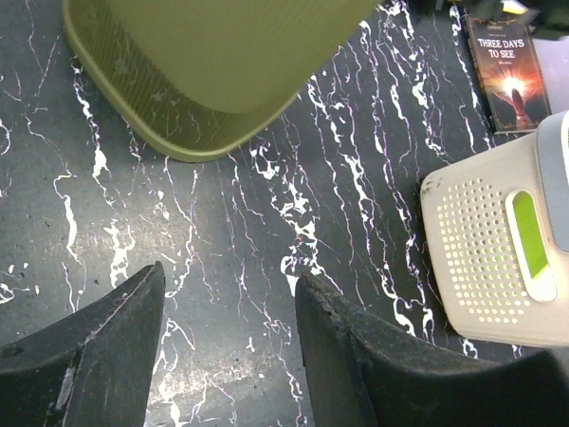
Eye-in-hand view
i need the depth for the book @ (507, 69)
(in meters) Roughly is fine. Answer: 0.76 meters
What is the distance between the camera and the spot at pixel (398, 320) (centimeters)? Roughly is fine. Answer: 54 centimeters
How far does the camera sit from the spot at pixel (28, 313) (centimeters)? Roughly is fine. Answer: 33 centimeters
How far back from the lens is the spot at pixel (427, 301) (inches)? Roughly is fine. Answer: 23 inches
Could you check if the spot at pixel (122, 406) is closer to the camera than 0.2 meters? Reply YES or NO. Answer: YES
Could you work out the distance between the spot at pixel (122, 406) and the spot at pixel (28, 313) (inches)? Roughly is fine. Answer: 12 inches
